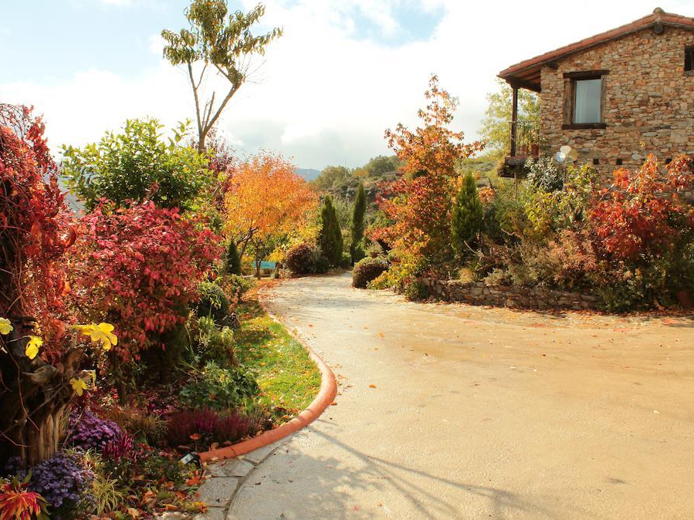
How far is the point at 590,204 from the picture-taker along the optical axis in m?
13.3

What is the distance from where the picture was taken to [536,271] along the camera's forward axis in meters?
12.8

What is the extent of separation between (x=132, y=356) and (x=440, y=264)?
10.8 meters

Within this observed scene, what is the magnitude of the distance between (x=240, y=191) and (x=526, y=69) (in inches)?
454

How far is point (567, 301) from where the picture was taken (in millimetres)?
12334

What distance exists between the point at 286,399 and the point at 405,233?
10.6 m

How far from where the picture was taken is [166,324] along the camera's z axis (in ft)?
20.9

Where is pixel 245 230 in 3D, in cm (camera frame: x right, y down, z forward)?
(-417, -122, 2304)

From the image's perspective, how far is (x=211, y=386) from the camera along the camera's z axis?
6.27m

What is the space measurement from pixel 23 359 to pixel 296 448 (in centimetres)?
255

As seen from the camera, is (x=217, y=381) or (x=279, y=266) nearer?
(x=217, y=381)

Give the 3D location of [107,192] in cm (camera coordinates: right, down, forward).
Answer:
(-317, -89, 747)

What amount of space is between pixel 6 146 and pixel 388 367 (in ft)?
18.9

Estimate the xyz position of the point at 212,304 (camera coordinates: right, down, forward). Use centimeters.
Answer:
(-224, 74, 940)

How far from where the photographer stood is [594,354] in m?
8.51

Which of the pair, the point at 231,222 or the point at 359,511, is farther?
the point at 231,222

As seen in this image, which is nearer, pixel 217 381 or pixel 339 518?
pixel 339 518

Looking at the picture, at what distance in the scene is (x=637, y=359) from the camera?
8076 millimetres

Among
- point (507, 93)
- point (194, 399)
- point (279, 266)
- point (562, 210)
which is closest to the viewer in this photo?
point (194, 399)

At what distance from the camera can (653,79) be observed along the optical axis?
57.0 ft

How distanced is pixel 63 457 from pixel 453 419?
361 cm

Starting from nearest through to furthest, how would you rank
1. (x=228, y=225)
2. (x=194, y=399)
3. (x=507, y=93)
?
1. (x=194, y=399)
2. (x=228, y=225)
3. (x=507, y=93)

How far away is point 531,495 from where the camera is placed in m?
4.11
